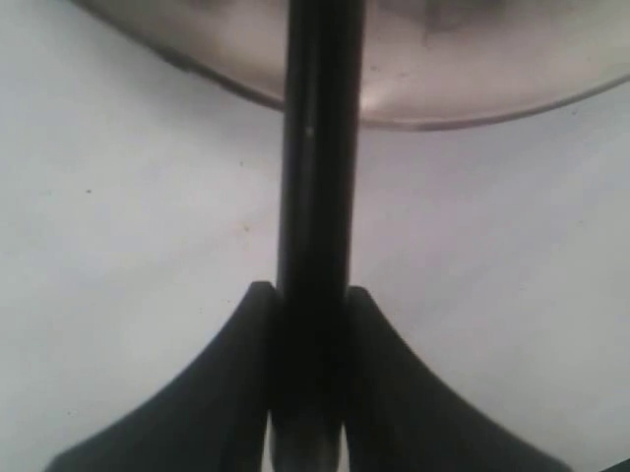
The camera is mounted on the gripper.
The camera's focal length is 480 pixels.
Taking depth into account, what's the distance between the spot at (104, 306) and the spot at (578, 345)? approx. 232 mm
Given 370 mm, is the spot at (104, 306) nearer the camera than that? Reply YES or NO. YES
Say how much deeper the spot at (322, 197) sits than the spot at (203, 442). approx. 37 mm
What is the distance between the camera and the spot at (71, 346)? approx. 162 mm
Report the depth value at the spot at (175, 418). approx. 68 mm
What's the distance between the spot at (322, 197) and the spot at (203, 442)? approx. 52 mm
